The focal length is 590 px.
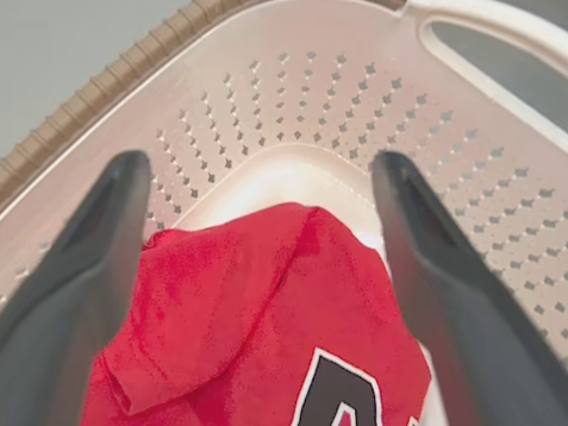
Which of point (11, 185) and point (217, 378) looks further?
point (217, 378)

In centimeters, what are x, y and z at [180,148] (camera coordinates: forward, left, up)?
(27.0, 4.8, 3.1)

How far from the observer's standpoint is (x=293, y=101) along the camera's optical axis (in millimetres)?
278

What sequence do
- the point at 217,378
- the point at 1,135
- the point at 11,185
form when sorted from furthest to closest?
the point at 1,135 → the point at 217,378 → the point at 11,185

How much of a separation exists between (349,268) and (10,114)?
0.23 meters

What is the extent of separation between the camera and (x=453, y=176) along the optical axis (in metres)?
0.27

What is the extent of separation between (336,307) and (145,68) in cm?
13.6

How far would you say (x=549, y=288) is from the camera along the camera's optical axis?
25.5 centimetres

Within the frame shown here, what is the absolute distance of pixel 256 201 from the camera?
0.33 metres

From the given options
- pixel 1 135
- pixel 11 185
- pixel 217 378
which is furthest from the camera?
pixel 1 135

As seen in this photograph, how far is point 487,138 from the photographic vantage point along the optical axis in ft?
0.76

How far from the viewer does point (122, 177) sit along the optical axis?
9.5 centimetres

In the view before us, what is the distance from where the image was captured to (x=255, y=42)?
232 mm

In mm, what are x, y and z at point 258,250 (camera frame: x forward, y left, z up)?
(269, 11, -16)

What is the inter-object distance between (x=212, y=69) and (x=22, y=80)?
0.19 meters

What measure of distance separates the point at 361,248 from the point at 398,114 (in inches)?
2.68

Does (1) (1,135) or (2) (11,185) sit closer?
(2) (11,185)

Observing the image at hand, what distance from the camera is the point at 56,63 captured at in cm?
36.3

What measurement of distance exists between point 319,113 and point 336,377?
12.2 cm

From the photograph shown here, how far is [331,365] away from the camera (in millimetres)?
263

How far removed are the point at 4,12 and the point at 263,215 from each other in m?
0.24

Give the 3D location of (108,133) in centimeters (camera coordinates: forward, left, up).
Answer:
(21.8, 6.6, 3.0)
